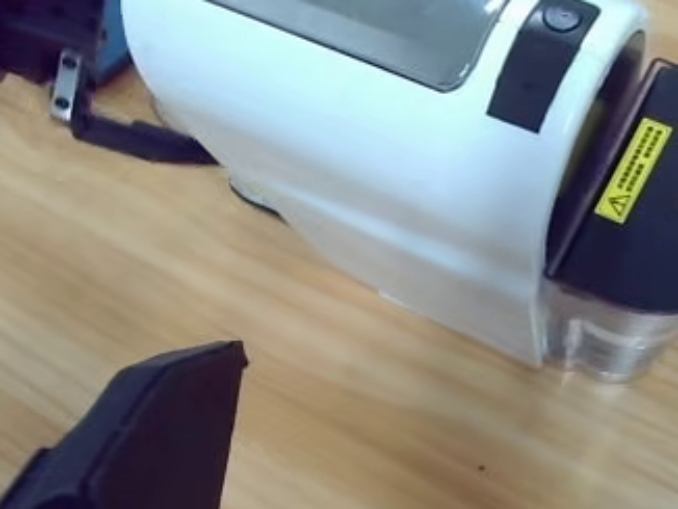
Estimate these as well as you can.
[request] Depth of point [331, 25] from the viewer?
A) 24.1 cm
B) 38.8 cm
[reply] A
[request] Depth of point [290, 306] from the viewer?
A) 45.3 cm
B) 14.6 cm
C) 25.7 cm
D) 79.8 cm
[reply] A
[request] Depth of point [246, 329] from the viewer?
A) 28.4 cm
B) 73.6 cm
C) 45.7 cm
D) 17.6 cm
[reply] C
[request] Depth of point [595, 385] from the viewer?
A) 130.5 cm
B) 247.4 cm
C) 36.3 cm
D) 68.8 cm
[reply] C
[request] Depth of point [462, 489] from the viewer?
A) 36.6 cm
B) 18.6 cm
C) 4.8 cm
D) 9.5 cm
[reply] A
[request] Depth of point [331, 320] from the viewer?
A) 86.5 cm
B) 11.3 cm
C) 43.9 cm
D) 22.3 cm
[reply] C
